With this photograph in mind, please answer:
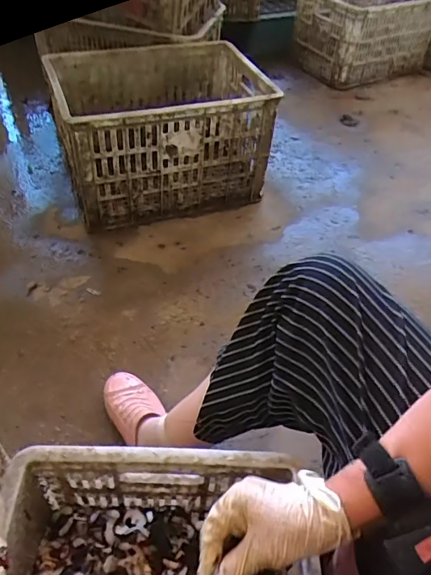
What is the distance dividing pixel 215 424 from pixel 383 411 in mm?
242

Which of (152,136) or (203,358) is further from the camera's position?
(152,136)

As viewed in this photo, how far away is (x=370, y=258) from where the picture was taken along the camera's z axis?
3.783 feet

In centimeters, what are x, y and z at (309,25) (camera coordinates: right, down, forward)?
(42.9, -119.6, 209.3)

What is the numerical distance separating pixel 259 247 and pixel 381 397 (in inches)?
30.76

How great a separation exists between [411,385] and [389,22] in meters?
1.684

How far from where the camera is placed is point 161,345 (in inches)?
36.95

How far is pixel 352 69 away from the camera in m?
1.904

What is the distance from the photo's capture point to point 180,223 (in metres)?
1.223

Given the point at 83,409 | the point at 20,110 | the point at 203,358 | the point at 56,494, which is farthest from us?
the point at 20,110

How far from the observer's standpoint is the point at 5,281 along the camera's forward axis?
1052mm

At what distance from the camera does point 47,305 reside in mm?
990

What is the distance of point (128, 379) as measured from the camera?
0.832 m

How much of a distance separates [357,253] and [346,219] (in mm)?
150

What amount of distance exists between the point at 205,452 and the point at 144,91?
3.762ft

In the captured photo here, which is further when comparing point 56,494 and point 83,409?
point 83,409

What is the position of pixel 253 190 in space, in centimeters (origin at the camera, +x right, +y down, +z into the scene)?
(10.7, -27.6, 130.2)

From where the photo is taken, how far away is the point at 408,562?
34.2 centimetres

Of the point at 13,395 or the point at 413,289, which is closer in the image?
the point at 13,395

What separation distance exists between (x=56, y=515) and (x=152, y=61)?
3.857 feet

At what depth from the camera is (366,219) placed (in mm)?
1286

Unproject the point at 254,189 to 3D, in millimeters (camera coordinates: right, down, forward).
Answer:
(111, -279, 1303)

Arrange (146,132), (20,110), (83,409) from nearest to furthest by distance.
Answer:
1. (83,409)
2. (146,132)
3. (20,110)
